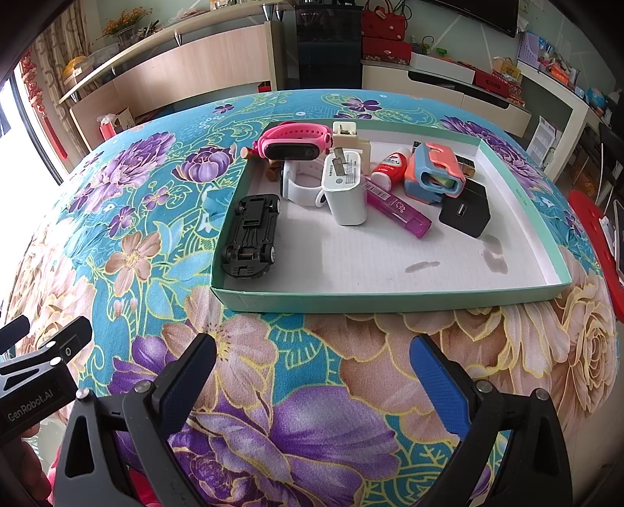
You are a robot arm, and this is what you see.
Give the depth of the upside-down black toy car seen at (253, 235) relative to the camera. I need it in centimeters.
I'd estimate 16.3 cm.

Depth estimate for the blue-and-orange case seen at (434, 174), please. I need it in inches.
I'd estimate 6.3 in.

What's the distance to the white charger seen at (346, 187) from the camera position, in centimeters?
Approximately 15.6 cm.

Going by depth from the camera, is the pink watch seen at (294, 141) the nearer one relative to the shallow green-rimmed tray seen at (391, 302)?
nope

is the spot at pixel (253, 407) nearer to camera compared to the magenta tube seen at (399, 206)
yep

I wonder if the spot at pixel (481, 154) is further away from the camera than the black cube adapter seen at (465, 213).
yep

